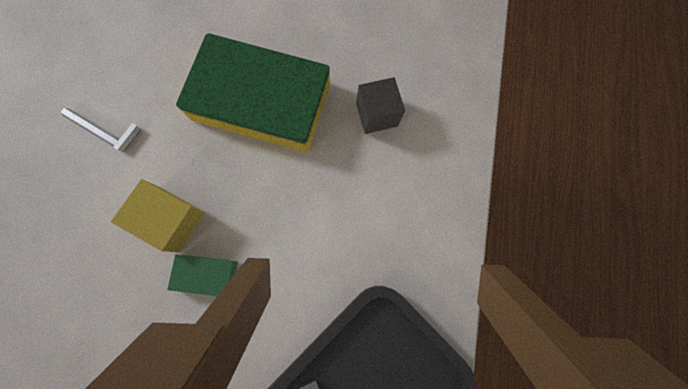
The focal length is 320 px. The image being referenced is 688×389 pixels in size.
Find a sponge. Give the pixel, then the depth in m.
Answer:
(255,91), 0.237 m

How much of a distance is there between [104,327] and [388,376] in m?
0.20

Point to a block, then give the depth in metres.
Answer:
(380, 105), 0.234 metres

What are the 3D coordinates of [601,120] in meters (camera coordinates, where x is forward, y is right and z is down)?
(1.159, 0.938, -0.270)

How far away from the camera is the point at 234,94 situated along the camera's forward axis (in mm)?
236

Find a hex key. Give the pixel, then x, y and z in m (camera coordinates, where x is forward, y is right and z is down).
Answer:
(101, 132), at (0.246, -0.187, -0.048)

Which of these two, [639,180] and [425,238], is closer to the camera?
[425,238]

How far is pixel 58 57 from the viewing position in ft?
0.87

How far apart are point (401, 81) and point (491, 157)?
98 millimetres

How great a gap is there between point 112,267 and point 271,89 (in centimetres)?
17.5

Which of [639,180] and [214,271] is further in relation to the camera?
[639,180]

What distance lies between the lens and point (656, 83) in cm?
119.8

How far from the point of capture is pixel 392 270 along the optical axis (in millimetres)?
238

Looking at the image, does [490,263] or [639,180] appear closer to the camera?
[490,263]

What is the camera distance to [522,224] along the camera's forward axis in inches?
42.11

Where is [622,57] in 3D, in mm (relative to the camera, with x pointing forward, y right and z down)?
(1216, 1065, -522)

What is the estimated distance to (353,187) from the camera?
250mm

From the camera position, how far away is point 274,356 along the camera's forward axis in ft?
0.73

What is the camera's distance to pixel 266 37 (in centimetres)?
27.5

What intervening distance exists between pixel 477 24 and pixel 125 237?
340 mm
